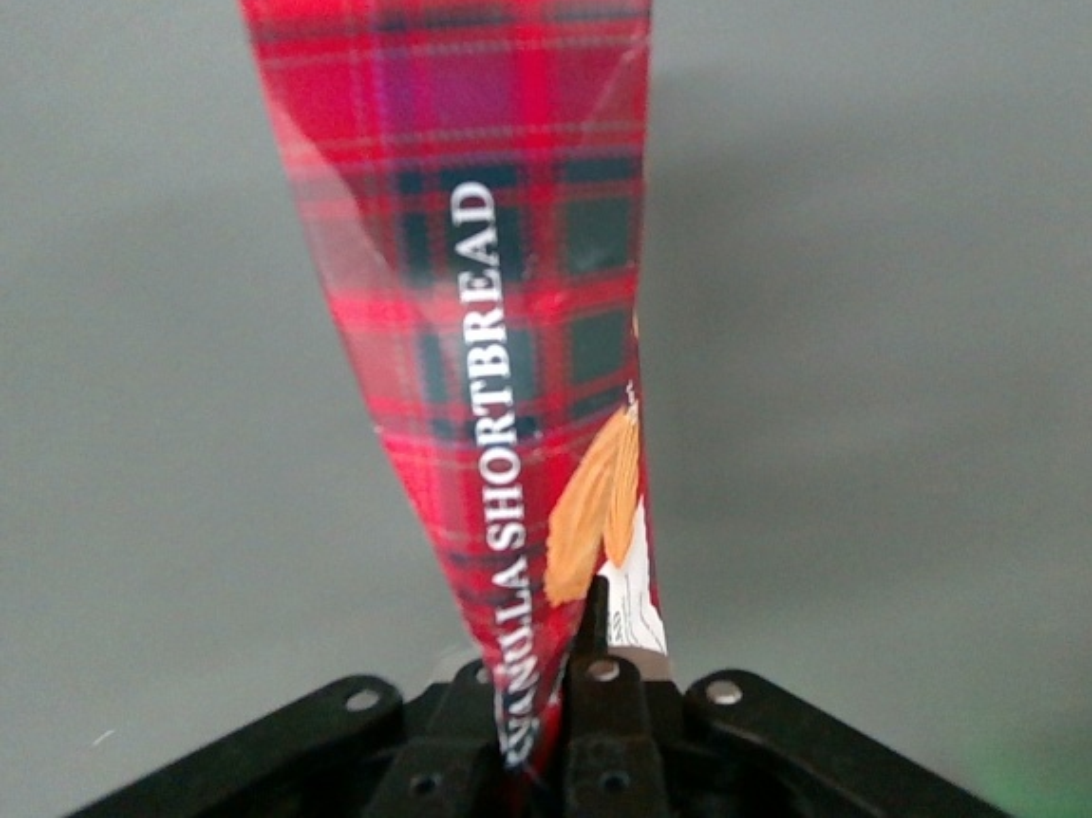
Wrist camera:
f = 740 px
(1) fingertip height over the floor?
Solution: 21.0 cm
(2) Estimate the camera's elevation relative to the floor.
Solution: 33.8 cm
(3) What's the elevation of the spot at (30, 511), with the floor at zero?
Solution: 0.0 cm
